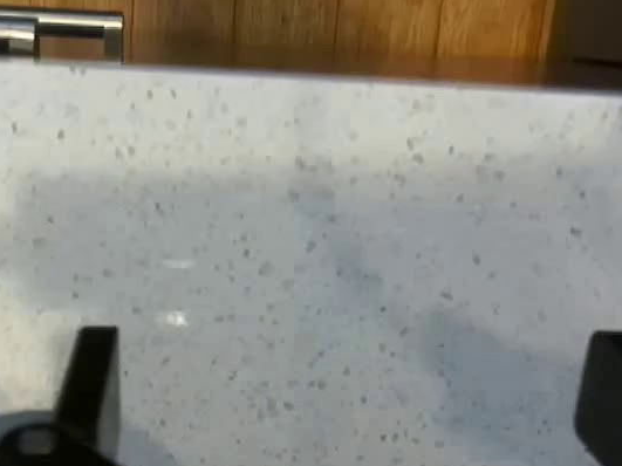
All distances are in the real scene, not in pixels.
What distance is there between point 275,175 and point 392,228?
4.4 cm

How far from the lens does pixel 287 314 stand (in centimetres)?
30.2

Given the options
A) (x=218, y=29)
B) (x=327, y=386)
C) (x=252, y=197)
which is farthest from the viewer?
(x=218, y=29)

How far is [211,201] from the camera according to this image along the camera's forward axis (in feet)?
0.947

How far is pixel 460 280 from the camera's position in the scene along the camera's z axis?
308 mm

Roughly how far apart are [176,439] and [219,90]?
127 mm

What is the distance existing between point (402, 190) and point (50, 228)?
0.119 m

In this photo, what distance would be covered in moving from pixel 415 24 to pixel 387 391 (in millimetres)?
935

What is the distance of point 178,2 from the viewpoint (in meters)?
1.136

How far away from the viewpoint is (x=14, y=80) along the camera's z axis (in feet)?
0.883

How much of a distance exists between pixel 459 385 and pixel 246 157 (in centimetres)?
11.4

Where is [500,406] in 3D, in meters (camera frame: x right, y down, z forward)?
(0.068, 0.063, 0.322)

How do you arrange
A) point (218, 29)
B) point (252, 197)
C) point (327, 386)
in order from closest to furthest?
1. point (252, 197)
2. point (327, 386)
3. point (218, 29)

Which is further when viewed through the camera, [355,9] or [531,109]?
[355,9]

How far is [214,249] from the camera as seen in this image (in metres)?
0.293

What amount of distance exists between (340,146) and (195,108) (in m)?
0.050

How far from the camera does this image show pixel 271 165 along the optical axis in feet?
0.946

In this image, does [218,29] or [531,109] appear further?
[218,29]

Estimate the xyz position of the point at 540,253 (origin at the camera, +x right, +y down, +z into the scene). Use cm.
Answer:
(7.7, 0.7, 31.0)

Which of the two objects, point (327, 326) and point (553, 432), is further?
point (553, 432)

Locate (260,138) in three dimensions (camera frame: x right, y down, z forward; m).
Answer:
(-0.017, -0.031, 0.286)

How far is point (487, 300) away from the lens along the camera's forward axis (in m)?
0.311

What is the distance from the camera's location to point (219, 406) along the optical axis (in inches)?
12.09
